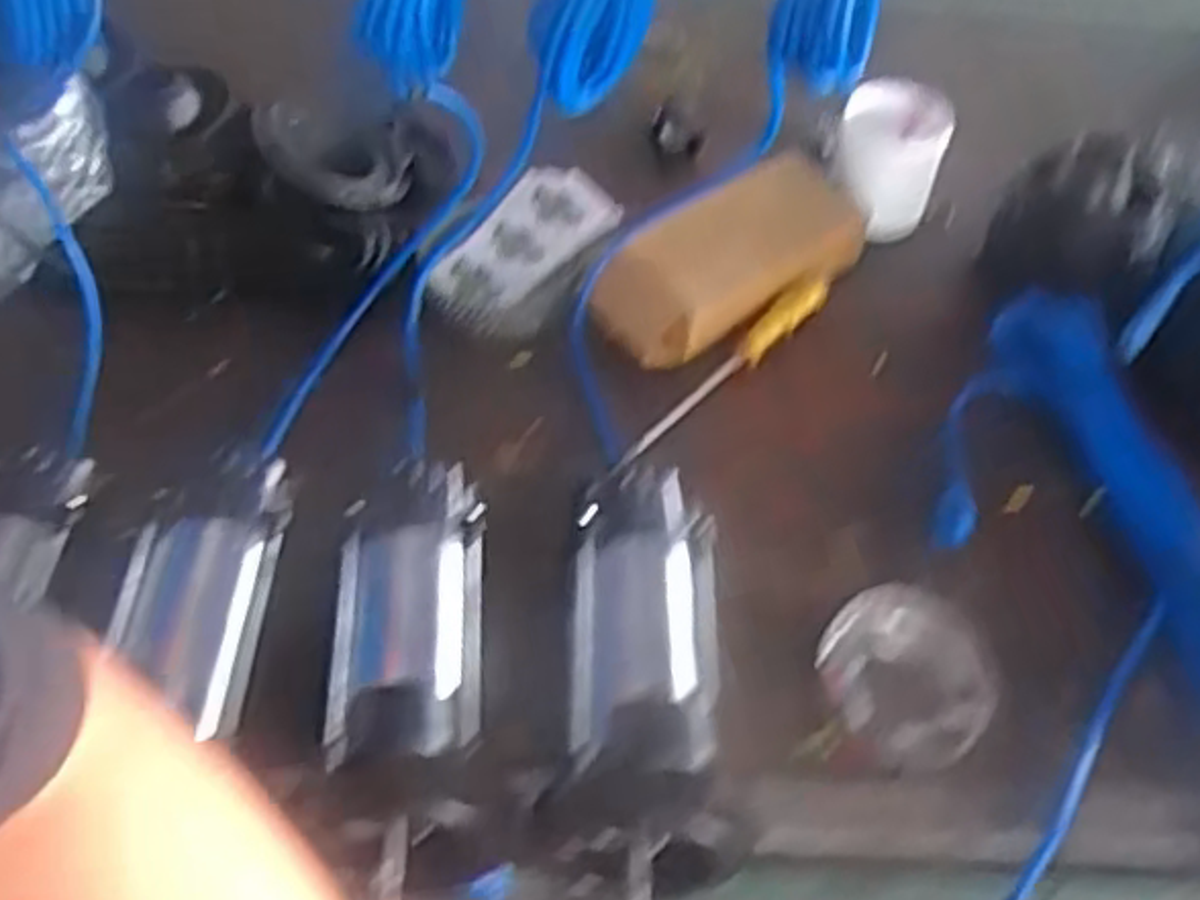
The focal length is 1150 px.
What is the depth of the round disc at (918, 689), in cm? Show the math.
Endpoints: (906, 584), (906, 774)
True size ≈ 12.2 cm
Size in pixels = 774 - 584 = 190 px
Distance from the camera = focal length · true size / size in pixels = 1150 · 12.2 / 190 = 73.8 cm
